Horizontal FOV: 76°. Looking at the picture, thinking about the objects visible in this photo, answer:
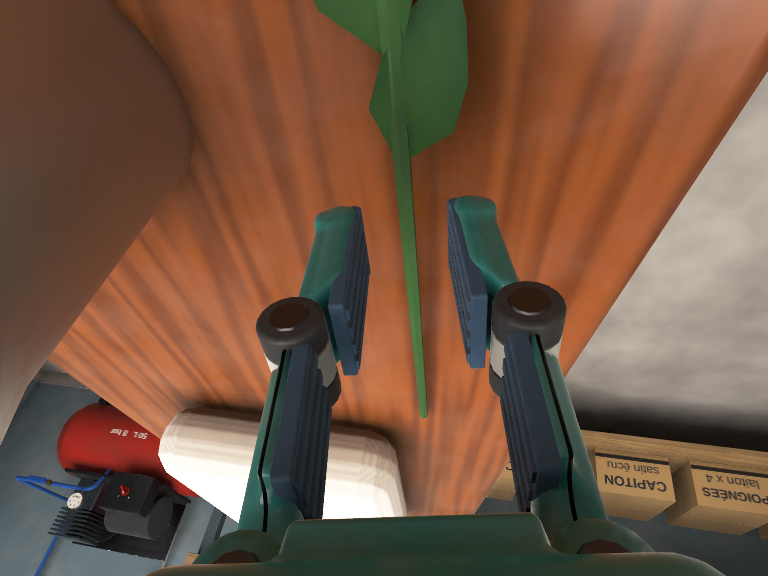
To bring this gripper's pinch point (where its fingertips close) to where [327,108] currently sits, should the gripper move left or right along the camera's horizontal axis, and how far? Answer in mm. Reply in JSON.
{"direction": "left", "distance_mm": 26}

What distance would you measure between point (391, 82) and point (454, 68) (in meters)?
0.017

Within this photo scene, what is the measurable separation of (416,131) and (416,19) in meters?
0.032

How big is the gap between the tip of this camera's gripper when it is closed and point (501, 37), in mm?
70

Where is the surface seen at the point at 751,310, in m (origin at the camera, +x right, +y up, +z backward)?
(1.080, -0.066, -1.433)

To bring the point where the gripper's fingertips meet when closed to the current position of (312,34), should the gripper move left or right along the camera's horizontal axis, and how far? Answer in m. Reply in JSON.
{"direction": "left", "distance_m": 0.028}

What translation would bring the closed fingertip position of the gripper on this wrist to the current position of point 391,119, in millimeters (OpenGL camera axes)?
(-4, 43, -6)

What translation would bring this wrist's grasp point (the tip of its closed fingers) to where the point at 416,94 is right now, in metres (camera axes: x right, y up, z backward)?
(0.002, 0.047, 0.001)

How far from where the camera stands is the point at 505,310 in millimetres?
99

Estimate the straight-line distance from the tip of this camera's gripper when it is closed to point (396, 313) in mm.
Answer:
125

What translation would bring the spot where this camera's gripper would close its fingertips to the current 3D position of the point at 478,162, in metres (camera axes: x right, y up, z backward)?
(0.027, 0.038, -0.037)

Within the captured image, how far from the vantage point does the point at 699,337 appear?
1.576 metres

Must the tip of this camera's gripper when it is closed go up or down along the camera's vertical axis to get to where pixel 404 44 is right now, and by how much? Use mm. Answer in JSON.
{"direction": "up", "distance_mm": 55}

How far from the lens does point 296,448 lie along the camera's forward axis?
81 mm

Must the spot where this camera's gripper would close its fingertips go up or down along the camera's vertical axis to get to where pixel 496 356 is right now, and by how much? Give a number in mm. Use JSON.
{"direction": "down", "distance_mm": 21}

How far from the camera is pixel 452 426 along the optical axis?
1.207 ft

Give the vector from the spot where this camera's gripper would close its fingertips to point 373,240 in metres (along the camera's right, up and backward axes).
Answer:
(-0.011, 0.015, -0.080)

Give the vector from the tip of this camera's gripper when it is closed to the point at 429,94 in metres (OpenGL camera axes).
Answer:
(0.006, 0.047, 0.002)

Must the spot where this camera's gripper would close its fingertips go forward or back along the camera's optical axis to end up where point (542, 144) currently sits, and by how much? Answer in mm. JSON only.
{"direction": "forward", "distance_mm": 27}
